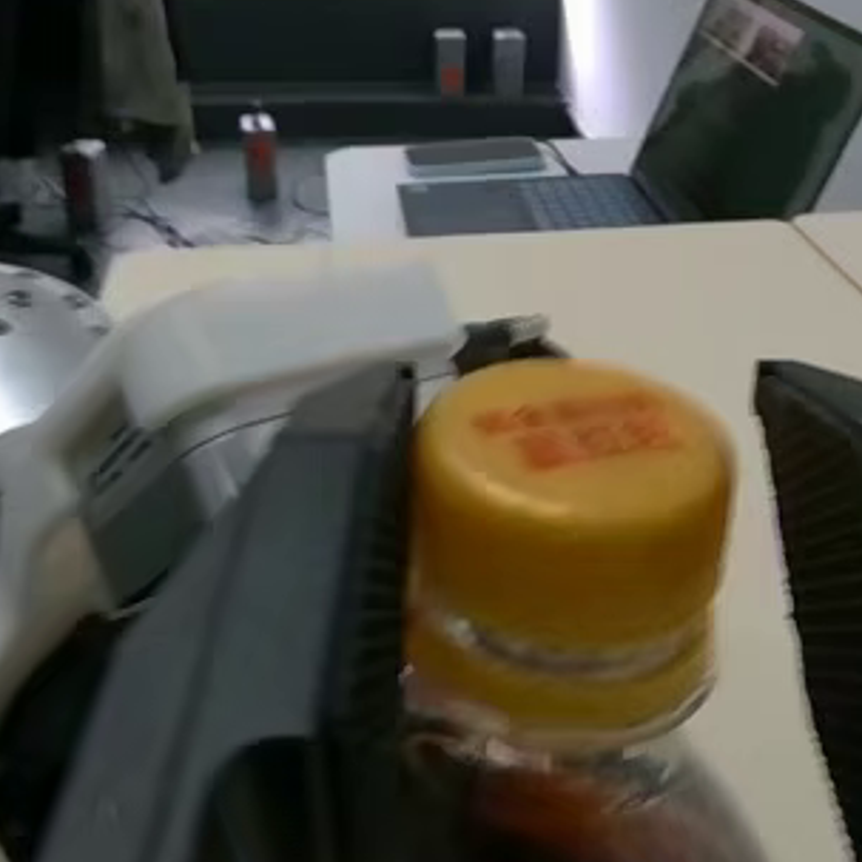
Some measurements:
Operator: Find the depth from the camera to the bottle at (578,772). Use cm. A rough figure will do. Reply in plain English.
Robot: Measured from the camera, the bottle at (578,772) is 9 cm away.
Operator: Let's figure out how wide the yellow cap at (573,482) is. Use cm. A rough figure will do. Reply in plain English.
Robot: The estimated width of the yellow cap at (573,482) is 2 cm.
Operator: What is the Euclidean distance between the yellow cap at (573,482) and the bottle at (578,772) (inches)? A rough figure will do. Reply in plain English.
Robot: distance from the yellow cap at (573,482) to the bottle at (578,772) is roughly 1 in
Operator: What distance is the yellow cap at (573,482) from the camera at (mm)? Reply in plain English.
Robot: The distance from the camera to the yellow cap at (573,482) is 82 mm.
